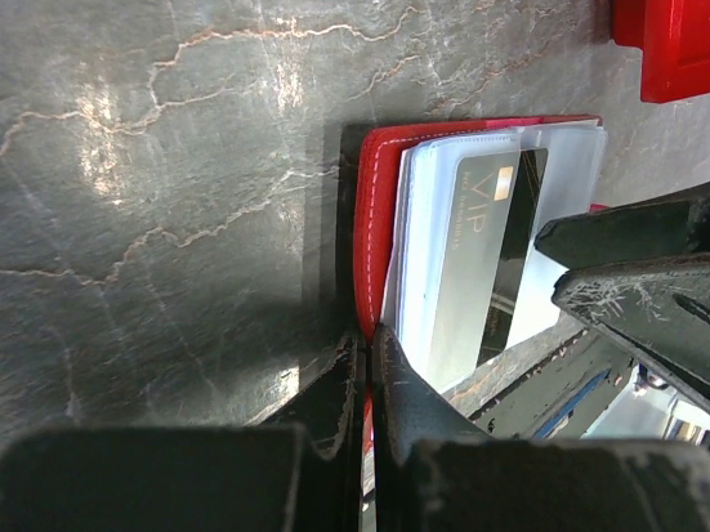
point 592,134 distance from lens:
20.4 centimeters
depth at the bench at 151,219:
9.9 centimeters
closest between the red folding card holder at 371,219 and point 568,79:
The red folding card holder at 371,219
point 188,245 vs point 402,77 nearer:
Point 188,245
